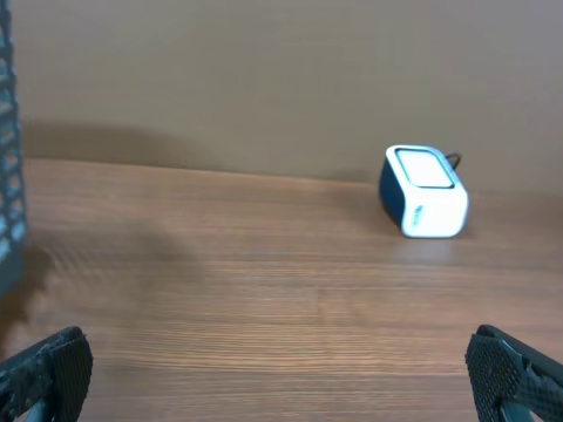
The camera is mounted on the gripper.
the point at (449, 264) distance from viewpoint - 46 centimeters.
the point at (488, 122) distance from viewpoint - 61 centimeters.
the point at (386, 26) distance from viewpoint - 53 centimeters.
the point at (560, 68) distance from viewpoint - 58 centimeters.
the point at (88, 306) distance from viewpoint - 33 centimeters.
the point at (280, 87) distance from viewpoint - 56 centimeters.
